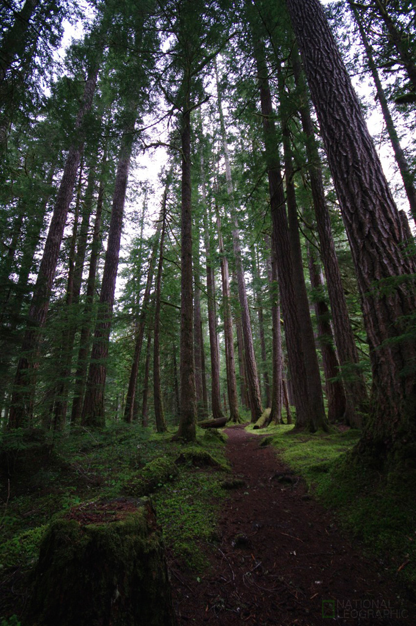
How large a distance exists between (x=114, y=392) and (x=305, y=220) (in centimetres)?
1772

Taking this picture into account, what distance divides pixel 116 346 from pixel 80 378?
7.12 m

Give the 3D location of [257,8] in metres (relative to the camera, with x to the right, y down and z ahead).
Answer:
(1.25, -7.67, 6.51)

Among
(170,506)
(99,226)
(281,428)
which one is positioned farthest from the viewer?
(99,226)

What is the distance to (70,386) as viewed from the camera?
17.7ft

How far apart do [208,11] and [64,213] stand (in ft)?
24.3

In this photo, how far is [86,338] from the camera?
9.56 metres

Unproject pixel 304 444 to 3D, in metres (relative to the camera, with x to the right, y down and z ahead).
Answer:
(2.27, 3.09, 6.06)

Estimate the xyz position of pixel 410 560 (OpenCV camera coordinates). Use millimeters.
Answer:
(1659, 2033, 2117)

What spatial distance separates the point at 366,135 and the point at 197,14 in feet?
23.6

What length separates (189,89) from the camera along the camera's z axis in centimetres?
859

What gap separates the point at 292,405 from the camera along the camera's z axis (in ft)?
77.7

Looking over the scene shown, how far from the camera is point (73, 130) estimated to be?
25.2 ft

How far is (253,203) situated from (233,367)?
8.84 metres

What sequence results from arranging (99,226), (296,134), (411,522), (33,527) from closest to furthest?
(411,522), (33,527), (296,134), (99,226)

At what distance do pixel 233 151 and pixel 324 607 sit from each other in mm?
13142

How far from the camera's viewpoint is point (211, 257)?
16.1 m

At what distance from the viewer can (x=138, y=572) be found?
1756mm

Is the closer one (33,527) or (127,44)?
(33,527)

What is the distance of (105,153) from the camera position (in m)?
11.7

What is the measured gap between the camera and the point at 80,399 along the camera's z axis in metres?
10.9

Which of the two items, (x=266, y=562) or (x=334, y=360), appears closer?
(x=266, y=562)

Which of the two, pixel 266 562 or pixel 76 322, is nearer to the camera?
pixel 266 562
